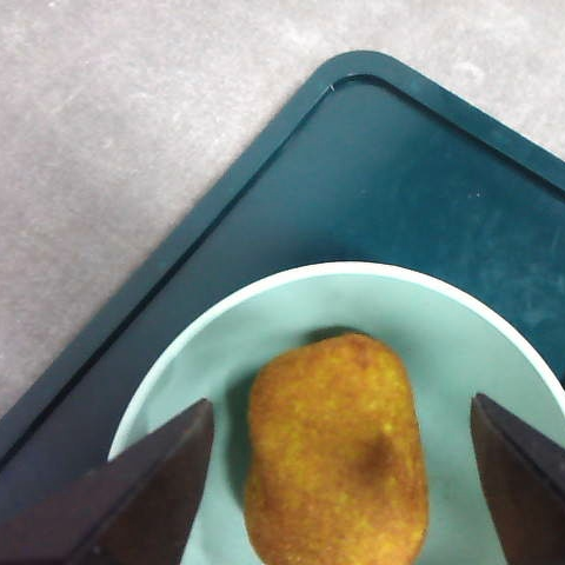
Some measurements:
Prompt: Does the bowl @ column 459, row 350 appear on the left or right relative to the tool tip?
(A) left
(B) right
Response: B

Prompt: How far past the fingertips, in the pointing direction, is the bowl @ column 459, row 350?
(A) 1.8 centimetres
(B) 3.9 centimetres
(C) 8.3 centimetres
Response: B

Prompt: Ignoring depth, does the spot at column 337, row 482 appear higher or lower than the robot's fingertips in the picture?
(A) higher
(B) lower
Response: B

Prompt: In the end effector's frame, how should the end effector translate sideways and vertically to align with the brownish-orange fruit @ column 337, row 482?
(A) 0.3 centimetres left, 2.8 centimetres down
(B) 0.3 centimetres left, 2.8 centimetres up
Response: A

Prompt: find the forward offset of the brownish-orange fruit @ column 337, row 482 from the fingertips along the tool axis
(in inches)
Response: 0.4 inches

